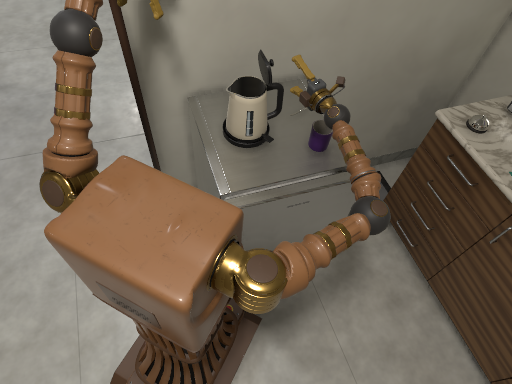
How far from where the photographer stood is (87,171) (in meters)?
0.776

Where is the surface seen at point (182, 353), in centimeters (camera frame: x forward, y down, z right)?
(107.8, 49.7, -22.6)

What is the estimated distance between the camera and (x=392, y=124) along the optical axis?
2105 mm

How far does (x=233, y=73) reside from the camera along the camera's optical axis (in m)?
1.436

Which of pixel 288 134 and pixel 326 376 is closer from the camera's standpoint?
pixel 288 134

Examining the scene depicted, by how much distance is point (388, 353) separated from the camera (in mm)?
1734

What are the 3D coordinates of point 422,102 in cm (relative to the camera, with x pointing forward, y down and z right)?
(202.4, -51.7, 96.1)

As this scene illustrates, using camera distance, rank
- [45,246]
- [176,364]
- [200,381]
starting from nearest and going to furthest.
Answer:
[176,364], [200,381], [45,246]

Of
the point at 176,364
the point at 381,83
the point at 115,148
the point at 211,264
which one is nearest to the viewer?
the point at 211,264

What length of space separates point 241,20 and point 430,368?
1.788 m

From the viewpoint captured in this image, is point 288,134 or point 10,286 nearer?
point 288,134

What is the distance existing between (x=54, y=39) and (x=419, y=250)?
1.833 m

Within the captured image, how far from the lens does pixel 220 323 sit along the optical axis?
3.999ft

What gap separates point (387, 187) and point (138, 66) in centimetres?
172.7

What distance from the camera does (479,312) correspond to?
156.4 cm

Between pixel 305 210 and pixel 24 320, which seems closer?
pixel 305 210

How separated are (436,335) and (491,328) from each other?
1.081ft

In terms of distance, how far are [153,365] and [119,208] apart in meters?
0.979

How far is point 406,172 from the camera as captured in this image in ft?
5.978

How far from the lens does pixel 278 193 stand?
1.207 metres

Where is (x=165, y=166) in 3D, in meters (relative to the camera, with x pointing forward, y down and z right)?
(1.755, -0.128, -0.453)

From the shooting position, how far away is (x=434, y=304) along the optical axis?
6.214 feet

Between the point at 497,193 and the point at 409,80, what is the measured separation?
2.535 feet
